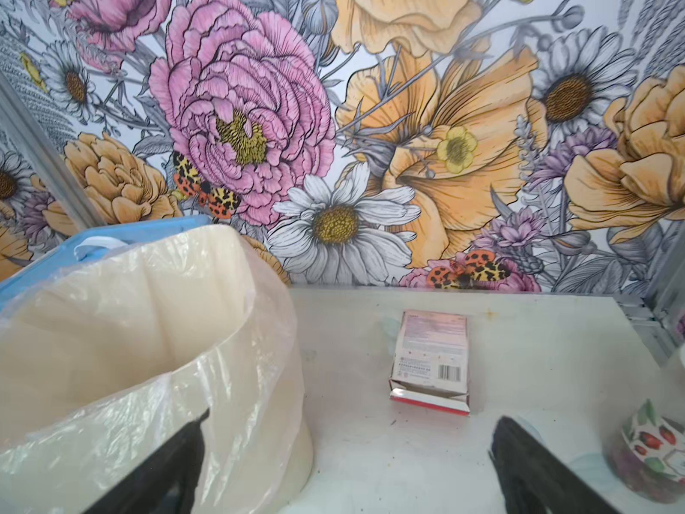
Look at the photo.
<question>In this wrist-cam shot, is the jar right of the fingers?</question>
<answer>Yes.</answer>
<question>Compute the up-down displacement of the jar from the gripper's pointing axis in the gripper's frame. Use m. Reply in plain English.</question>
<answer>Seen from the wrist camera, the jar sits off the gripper axis vertically, at 0.144m down.</answer>
<question>The jar: still ahead of the fingertips after they advance 0.2m in the direction they face?</question>
<answer>No.</answer>
